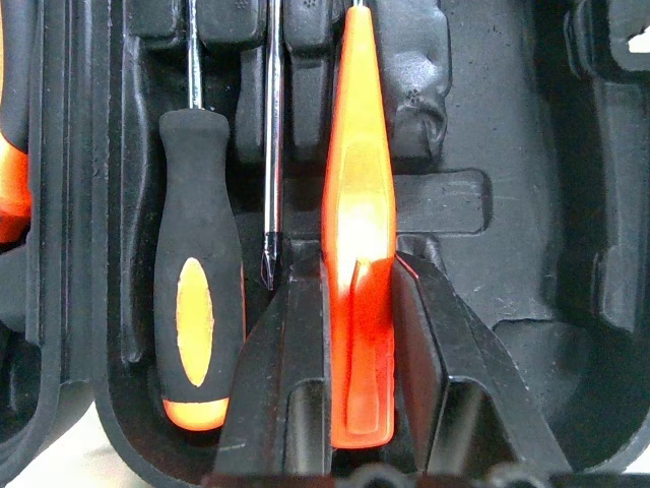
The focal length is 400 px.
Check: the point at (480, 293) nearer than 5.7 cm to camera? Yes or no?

no

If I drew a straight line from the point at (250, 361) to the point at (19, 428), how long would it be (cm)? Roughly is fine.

8 cm

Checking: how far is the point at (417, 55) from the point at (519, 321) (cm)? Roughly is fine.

8 cm

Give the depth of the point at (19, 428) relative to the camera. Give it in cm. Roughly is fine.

10 cm

